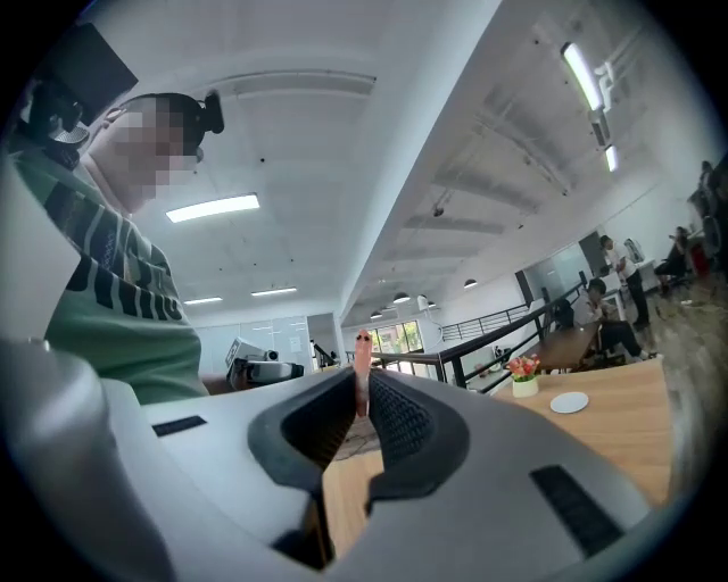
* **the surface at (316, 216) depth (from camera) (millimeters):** 3291
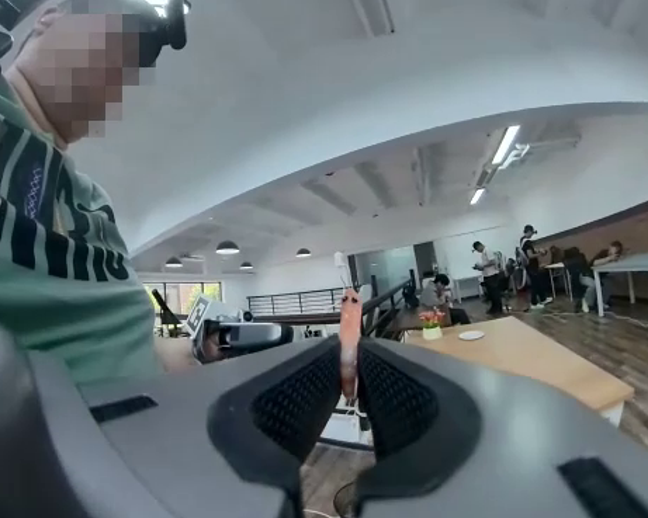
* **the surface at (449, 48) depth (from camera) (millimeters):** 1064
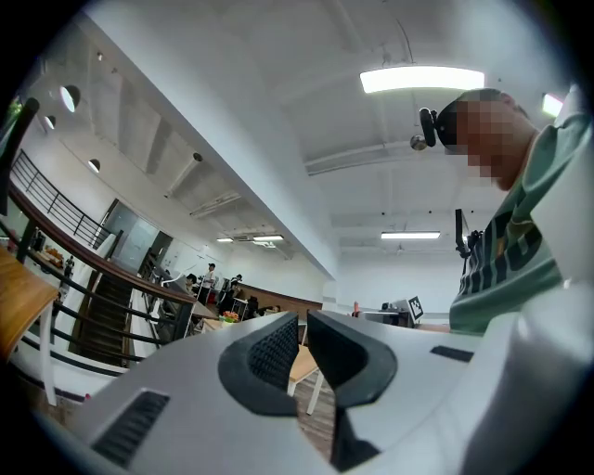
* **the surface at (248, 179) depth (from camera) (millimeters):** 1342
